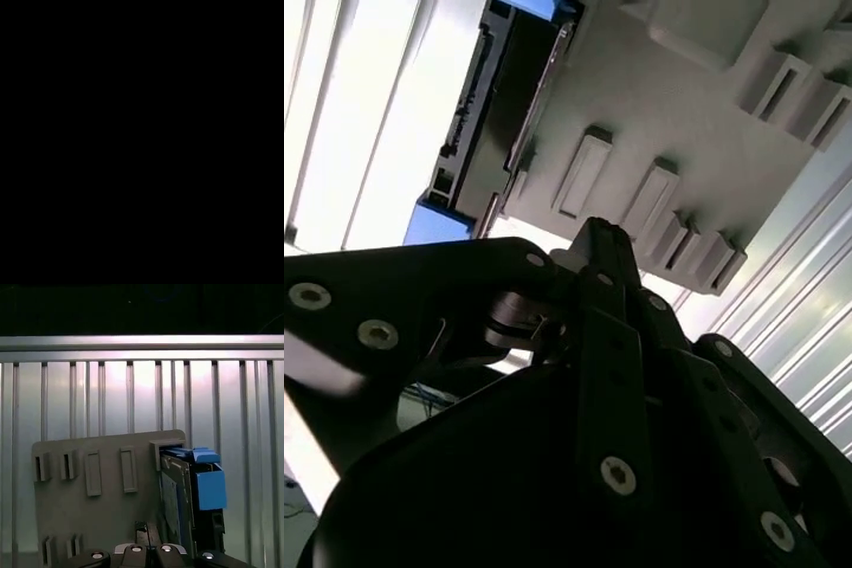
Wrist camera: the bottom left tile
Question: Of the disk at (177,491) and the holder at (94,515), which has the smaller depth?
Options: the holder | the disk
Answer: the disk

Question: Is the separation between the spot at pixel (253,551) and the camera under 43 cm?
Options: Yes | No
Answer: Yes

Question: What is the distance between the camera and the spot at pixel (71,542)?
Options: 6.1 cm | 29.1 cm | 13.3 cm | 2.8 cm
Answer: 29.1 cm

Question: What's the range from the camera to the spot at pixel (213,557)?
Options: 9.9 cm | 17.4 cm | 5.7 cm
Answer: 9.9 cm

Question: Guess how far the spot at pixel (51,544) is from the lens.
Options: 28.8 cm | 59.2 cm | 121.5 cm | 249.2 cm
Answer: 28.8 cm

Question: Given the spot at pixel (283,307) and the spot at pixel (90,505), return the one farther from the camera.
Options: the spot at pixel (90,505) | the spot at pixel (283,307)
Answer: the spot at pixel (283,307)

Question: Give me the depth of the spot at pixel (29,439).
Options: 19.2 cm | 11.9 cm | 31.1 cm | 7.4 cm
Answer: 31.1 cm

